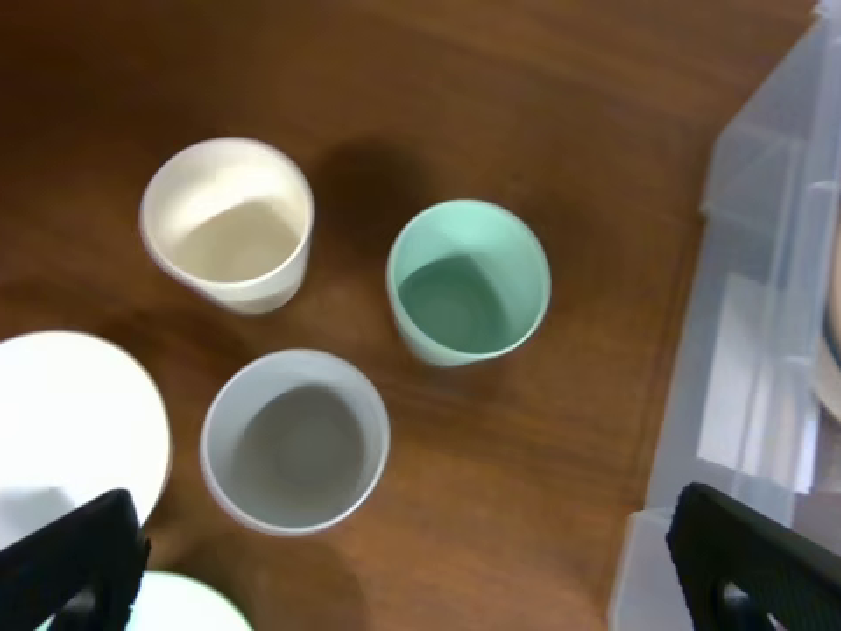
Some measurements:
Question: Going by the photo, to move the white bowl at column 39, row 430 to where the mint cup is, would you go right or left?
Answer: Right.

Question: in this photo, which way does the container at column 794, row 148 have to slide to end up at the mint cup: right or left?
Answer: Left.

Question: To get the container at column 794, row 148 onto the white bowl at column 39, row 430, is the required image direction down or up?
Answer: Down.

